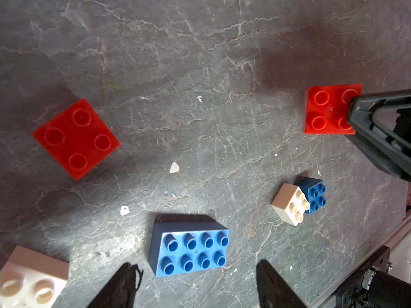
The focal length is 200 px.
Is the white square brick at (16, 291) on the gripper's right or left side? Left, judging by the image.
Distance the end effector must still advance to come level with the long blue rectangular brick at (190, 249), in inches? About 1.7 in.
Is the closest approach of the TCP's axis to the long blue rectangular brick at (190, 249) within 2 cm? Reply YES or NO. NO
